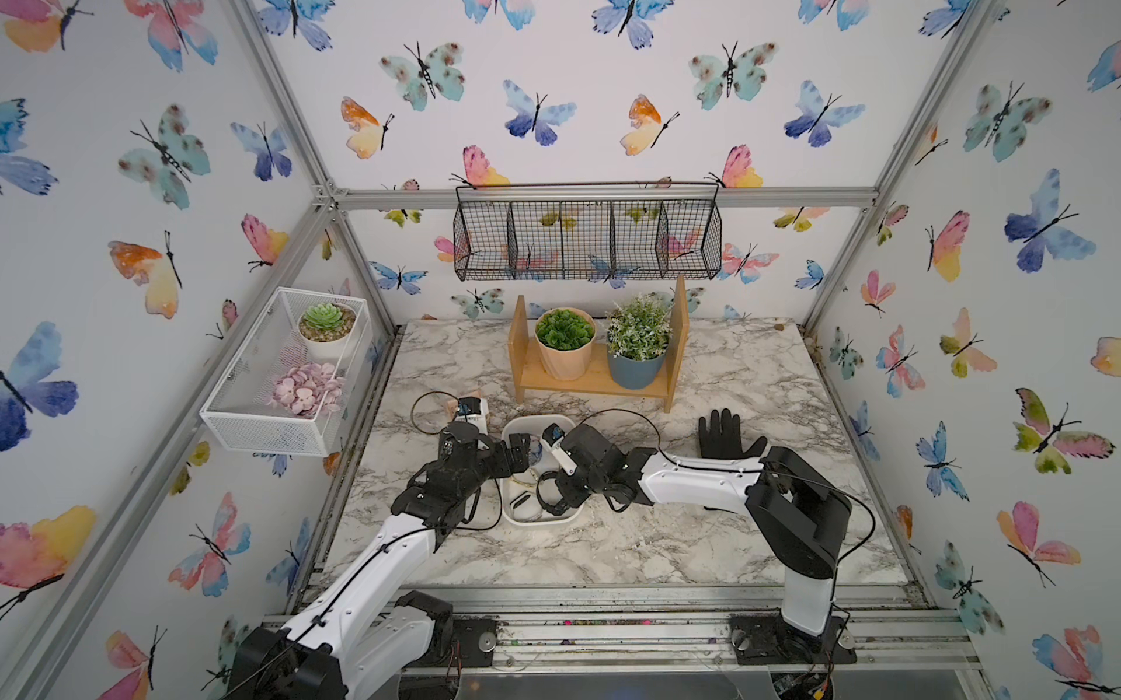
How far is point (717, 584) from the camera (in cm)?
82.3
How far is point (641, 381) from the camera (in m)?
1.017
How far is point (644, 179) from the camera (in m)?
0.959
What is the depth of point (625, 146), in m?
0.904
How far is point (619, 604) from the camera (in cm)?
81.9
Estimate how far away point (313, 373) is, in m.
0.649
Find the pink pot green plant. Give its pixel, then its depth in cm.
(564, 335), 94.6 cm
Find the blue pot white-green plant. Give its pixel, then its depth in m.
(638, 333), 0.898 m
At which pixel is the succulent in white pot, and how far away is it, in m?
(325, 328), 0.725 m
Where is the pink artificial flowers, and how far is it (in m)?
(309, 389), 0.634 m
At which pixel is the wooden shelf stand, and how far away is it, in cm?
(529, 378), 102.2 cm
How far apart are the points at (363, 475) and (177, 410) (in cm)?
41.5
